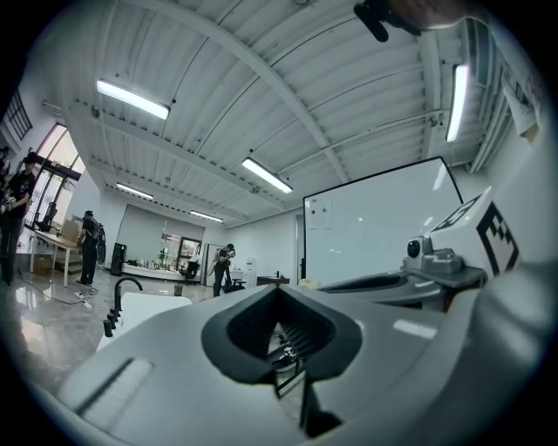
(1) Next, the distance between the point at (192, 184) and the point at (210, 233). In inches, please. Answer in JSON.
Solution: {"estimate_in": 85.7}
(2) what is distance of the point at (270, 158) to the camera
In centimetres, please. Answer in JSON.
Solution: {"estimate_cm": 216.5}
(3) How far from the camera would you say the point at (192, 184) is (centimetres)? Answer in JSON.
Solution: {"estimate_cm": 291.0}
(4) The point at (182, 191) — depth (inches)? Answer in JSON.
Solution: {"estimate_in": 126.2}
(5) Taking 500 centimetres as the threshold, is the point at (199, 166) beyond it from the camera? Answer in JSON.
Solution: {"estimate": false}
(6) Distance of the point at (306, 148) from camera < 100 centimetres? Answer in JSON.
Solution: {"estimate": false}
